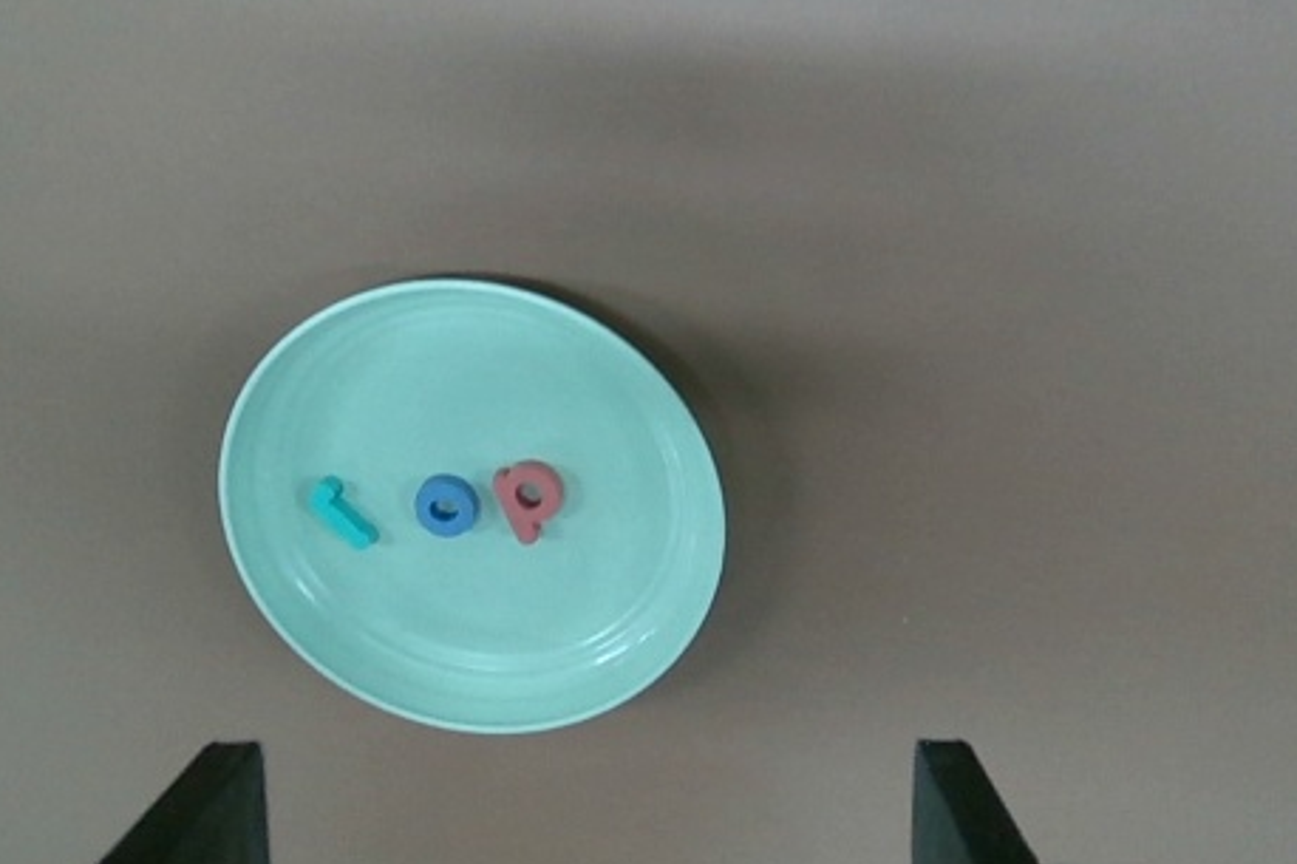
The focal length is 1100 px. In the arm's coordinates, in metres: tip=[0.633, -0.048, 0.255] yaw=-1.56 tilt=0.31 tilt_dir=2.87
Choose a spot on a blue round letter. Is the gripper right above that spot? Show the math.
Blue round letter: pixel (446, 502)
Spot straight below the gripper: (693, 252)
Error right in the image: about -0.101 m
Error up in the image: about -0.103 m
Image right, in the arm's axes = (cos(yaw), sin(yaw)) = (cos(-1.56), sin(-1.56)) = (0.011, -1.000)
Image up, in the arm's axes = (-sin(yaw), cos(yaw)) = (1.000, 0.011)
Move = error right * image right + error up * image up = -0.101 * (0.011, -1.000) + (-0.103) * (1.000, 0.011) = (-0.104, 0.100) m
Target = tip + move = (0.633, -0.048) + (-0.104, 0.100) = (0.529, 0.052) m
Distance to move = sqrt((-0.104)^2 + 0.100^2) = 0.144 m
Lined up (within 0.02 m)? 0.144 >= 0.02, so no
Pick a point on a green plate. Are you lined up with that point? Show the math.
Green plate: pixel (358, 395)
Spot straight below the gripper: (693, 252)
Error right in the image: about -0.132 m
Error up in the image: about -0.056 m
Image right, in the arm's axes = (cos(yaw), sin(yaw)) = (cos(-1.56), sin(-1.56)) = (0.011, -1.000)
Image up, in the arm's axes = (-sin(yaw), cos(yaw)) = (1.000, 0.011)
Move = error right * image right + error up * image up = -0.132 * (0.011, -1.000) + (-0.056) * (1.000, 0.011) = (-0.057, 0.131) m
Target = tip + move = (0.633, -0.048) + (-0.057, 0.131) = (0.576, 0.083) m
Distance to move = sqrt((-0.057)^2 + 0.131^2) = 0.143 m
Lined up (within 0.02 m)? 0.143 >= 0.02, so no
